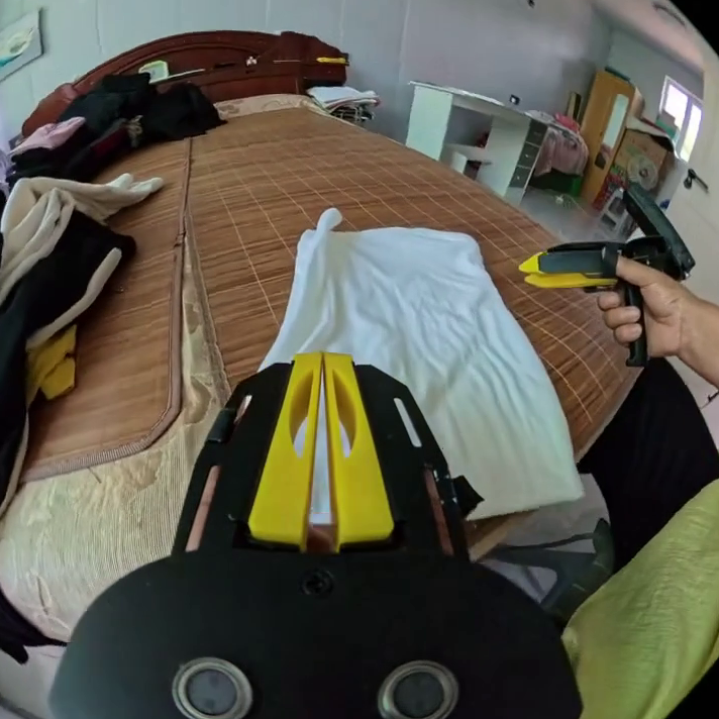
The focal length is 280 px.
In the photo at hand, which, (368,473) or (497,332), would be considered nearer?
(368,473)

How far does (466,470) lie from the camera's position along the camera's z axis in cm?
19.8

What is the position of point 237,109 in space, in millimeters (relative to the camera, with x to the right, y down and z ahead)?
(-619, -1412, 1137)

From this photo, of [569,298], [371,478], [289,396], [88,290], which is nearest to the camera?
[371,478]

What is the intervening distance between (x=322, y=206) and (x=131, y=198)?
433 millimetres

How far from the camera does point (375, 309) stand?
303 mm

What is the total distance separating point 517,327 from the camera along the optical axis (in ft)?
0.989

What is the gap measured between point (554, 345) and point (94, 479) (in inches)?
19.02

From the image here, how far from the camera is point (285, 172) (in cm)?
57.1

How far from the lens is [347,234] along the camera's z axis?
38.8 cm

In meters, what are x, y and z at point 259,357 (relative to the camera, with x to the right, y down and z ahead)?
(-0.096, -0.002, 0.263)

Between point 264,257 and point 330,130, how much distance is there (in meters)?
0.904

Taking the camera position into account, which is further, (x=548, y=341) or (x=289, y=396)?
(x=548, y=341)

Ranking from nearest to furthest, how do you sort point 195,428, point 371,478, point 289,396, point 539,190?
1. point 371,478
2. point 289,396
3. point 195,428
4. point 539,190

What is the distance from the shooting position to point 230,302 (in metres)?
0.306

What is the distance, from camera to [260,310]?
0.302 metres

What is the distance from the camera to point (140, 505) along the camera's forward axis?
0.474ft

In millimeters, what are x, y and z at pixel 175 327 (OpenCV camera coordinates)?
(-202, -36, 272)

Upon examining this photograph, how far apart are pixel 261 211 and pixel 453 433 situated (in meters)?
0.459

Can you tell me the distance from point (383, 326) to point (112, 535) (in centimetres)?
29.4

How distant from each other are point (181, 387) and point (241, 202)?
40.2cm

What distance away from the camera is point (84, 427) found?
186 millimetres
